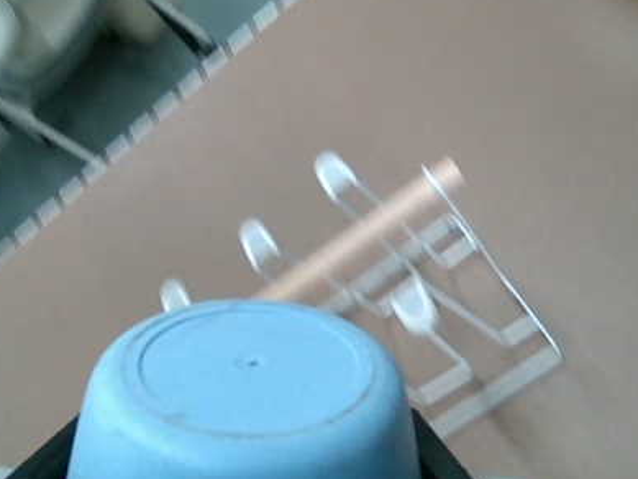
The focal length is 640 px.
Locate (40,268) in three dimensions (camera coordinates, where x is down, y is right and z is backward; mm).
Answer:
(33, -325, -729)

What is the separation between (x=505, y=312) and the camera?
469 mm

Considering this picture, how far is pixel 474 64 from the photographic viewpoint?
1.858ft

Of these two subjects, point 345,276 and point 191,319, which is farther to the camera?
point 345,276

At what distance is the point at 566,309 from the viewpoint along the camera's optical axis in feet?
1.487

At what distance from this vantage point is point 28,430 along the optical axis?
2.097 feet

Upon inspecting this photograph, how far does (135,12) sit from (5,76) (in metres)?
0.603

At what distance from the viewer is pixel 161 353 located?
0.115 meters

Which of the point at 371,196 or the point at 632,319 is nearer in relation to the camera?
the point at 632,319

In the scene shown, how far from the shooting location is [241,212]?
624mm

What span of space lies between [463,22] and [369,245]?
0.334 m

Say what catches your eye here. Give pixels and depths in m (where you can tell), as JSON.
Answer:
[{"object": "white wire rack", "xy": [471, 317]}, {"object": "light-blue cup", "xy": [243, 448], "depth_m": 0.093}]

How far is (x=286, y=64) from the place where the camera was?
0.675m

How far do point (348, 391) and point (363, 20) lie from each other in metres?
0.598

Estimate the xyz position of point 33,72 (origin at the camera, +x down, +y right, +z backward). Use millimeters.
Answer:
(-418, -718, -1547)

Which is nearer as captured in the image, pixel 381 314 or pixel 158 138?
pixel 381 314

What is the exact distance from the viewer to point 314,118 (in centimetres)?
62.9

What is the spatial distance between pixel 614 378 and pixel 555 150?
0.179 m
